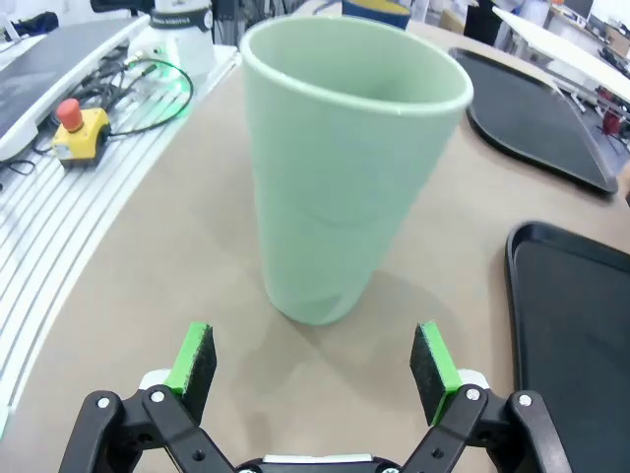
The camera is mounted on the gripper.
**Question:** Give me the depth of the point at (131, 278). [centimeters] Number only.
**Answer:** 22.5

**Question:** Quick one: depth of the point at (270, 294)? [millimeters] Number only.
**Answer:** 222

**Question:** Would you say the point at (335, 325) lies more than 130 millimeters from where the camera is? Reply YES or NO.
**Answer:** YES

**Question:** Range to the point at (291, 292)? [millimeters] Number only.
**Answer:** 194

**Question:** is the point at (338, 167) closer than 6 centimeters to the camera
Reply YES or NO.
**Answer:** NO

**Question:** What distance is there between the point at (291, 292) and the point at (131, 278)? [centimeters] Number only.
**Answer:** 12.0

